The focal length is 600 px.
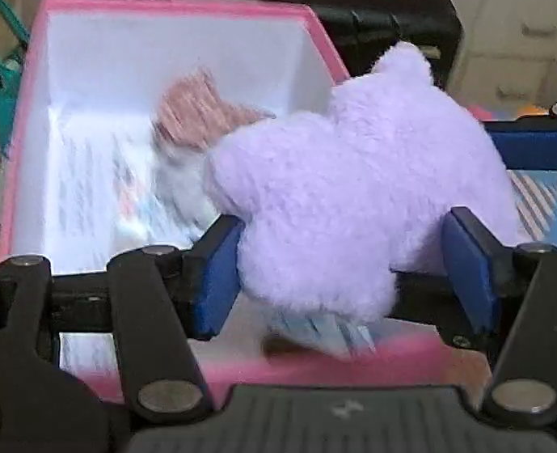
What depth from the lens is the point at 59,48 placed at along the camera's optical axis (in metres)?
0.41

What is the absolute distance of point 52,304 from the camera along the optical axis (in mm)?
94

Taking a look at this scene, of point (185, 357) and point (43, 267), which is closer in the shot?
point (185, 357)

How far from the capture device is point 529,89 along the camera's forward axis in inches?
54.74

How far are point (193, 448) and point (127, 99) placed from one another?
421 mm

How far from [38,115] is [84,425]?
1.111 feet

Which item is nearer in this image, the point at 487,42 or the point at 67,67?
the point at 67,67

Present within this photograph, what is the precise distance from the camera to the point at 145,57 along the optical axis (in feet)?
1.39

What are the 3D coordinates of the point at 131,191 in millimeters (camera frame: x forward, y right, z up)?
(416, -103, 22)

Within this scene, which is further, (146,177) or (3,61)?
(3,61)

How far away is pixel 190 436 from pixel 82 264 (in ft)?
1.07

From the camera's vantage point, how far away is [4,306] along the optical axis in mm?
93

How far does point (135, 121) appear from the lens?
0.46 meters

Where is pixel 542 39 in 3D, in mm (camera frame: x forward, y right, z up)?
(1273, 622, 423)

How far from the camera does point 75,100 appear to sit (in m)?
0.44

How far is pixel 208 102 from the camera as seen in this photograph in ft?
1.31

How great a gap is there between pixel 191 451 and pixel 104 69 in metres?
0.41

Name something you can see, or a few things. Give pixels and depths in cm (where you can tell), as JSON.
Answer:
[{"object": "purple plush", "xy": [361, 180]}, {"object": "pink box", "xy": [175, 10], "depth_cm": 40.2}]
